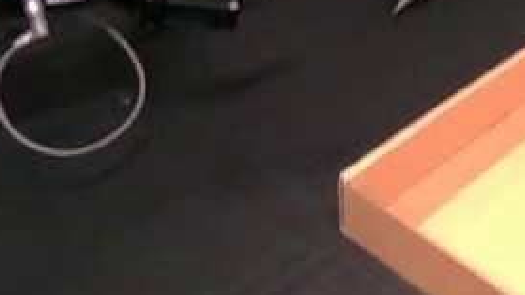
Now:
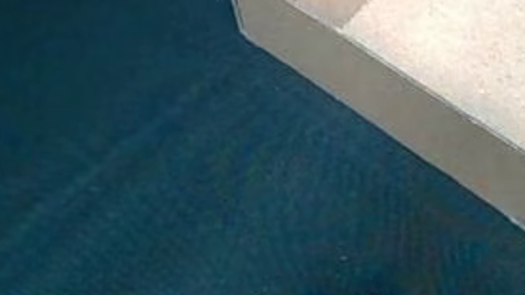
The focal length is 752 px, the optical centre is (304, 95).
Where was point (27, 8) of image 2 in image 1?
[195, 200]
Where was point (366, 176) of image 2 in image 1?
out of view
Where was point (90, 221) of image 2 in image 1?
out of view
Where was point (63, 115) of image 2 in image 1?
[219, 270]
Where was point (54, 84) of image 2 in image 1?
[213, 250]
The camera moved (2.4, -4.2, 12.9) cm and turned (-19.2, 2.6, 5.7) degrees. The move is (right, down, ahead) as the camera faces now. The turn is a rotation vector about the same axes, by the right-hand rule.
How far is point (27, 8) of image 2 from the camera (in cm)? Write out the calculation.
Same point in image 1: (195, 200)
Lens distortion: small
Without the rotation = (195, 200) rotated by (19.2, -2.6, -5.7) degrees = (157, -42)
Parallax in x = 157 - 27 = 130 px
Pixels from centre = 157 - 304 = -147 px
Depth = (focal length * move right - pixels from centre * move ahead) / parallax = (752 * 2.4 - (-147) * 12.9) / 130 = (1804.8 - (-1896.3)) / 130 = 3701.1 / 130 = 28.5 cm
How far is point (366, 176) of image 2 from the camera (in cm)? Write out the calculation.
Same point in image 1: out of view, so can't triangulate
Depth by eye ≈ 23.4 cm
